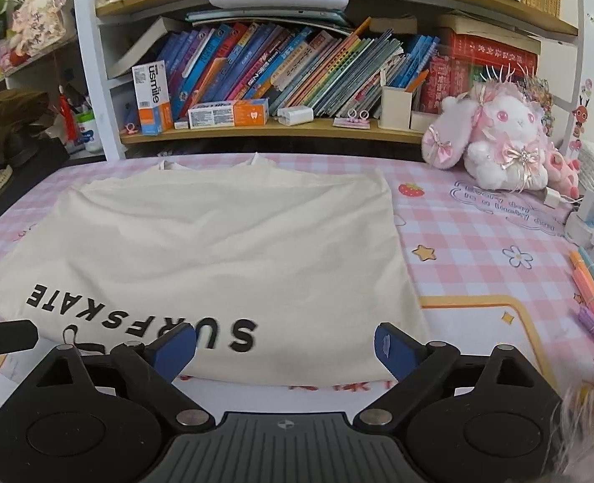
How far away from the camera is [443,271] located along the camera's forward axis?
28.1 centimetres

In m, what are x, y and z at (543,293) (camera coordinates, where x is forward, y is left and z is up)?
(0.249, -0.260, -0.051)

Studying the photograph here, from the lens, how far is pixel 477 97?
40.2cm

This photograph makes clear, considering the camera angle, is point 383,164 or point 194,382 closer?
point 194,382

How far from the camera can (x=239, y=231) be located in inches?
12.88

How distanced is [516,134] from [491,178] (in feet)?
0.285

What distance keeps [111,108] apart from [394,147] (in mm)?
552

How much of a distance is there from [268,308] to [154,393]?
189 mm

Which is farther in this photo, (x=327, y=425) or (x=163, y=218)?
(x=163, y=218)

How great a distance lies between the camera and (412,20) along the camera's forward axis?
0.473 metres

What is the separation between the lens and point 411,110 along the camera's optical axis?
19.34 inches

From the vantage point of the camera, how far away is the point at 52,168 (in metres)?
0.554

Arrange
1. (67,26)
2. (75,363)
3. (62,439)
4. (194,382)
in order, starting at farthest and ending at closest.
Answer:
(67,26) → (194,382) → (75,363) → (62,439)

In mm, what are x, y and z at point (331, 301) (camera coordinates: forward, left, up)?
(250, -28, -48)

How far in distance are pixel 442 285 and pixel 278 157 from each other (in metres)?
0.336

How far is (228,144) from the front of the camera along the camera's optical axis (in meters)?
0.575

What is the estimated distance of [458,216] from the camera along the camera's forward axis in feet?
1.183

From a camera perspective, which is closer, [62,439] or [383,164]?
[62,439]

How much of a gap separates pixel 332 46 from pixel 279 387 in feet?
1.765

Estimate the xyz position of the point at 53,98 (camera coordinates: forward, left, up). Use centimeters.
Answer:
(55.4, 61.8, 37.8)

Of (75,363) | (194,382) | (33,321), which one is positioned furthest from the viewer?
(33,321)

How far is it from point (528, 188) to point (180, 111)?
0.657 metres

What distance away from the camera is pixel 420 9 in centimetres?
45.1
